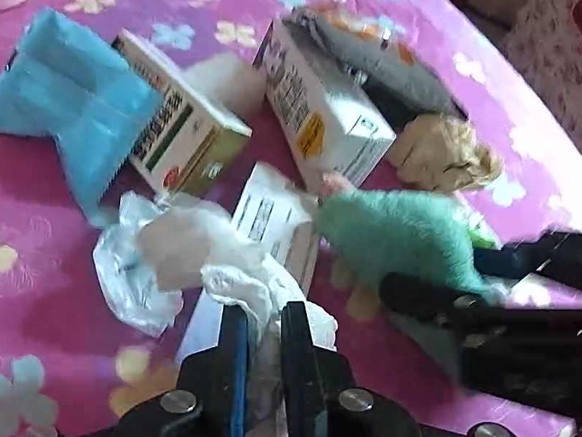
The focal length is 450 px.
[INFO] the blue packet depth estimate: 0.218 m
[INFO] width of the white carton at (336, 130): 0.049 m
[INFO] 3D dist the white carton at (336, 130) to the blue packet at (66, 88): 0.144 m
[INFO] depth at the white carton at (336, 130): 0.221 m
